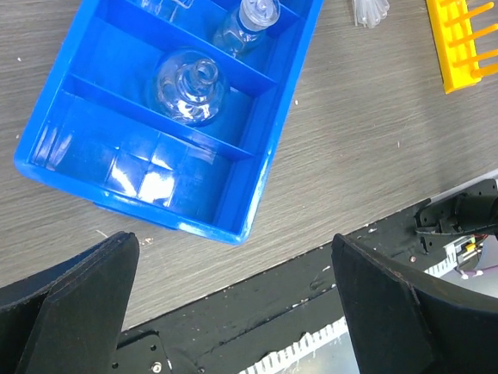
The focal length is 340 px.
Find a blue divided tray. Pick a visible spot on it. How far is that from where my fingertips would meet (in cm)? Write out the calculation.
Where the fingertips would meet: pixel (234, 238), depth ≈ 14.9 cm
Blue divided tray: pixel (92, 143), depth ≈ 33.6 cm
Ahead = object depth - fingertip depth = 33.6 - 14.9 = 18.7 cm
Right of the fingertips ≈ -14.6 cm
Down from the fingertips ≈ -7.1 cm
Total distance = sqrt(ahead^2 + right^2 + down^2) = sqrt(18.7^2 + (-14.6)^2 + (-7.1)^2) = 24.8 cm
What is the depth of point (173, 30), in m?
0.318
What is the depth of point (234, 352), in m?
0.401
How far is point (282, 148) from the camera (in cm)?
42.7
